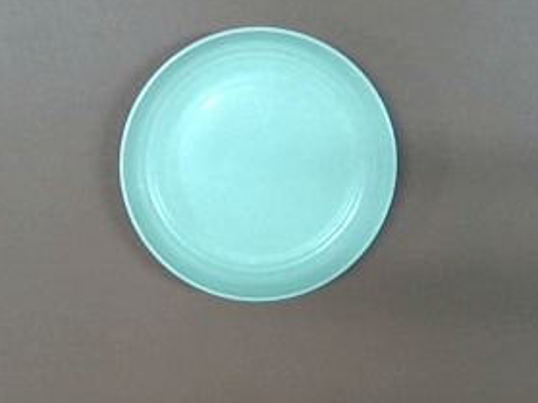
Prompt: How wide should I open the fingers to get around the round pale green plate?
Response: Something like 19.9cm.

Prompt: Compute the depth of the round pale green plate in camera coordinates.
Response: It's 55.6cm away.

